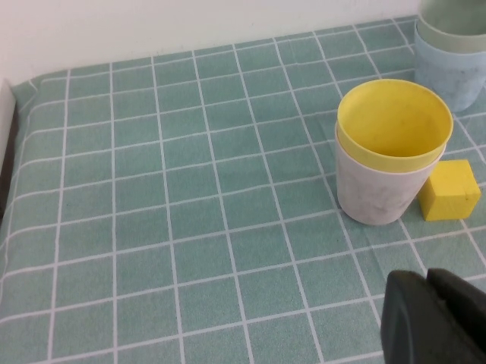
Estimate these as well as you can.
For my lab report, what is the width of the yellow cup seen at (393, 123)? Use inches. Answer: Approx. 3.0 in.
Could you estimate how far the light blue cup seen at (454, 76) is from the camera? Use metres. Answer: Approx. 0.428 m.
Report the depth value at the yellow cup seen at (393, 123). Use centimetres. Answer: Approx. 36.9 cm.
